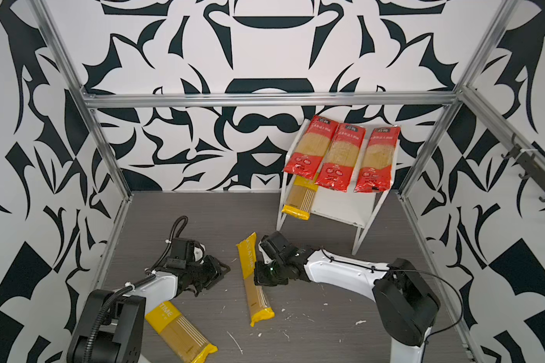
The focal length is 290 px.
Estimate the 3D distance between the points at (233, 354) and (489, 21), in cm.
117.9
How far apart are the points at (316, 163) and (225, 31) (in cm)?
45.0
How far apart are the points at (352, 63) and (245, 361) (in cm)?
93.6
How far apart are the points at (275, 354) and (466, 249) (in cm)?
68.2
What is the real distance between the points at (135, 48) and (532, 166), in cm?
105.9
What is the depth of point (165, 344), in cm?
83.6
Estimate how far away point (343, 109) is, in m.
1.00
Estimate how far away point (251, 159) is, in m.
1.16
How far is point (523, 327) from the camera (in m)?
0.72
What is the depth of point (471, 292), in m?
0.91
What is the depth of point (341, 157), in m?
0.83
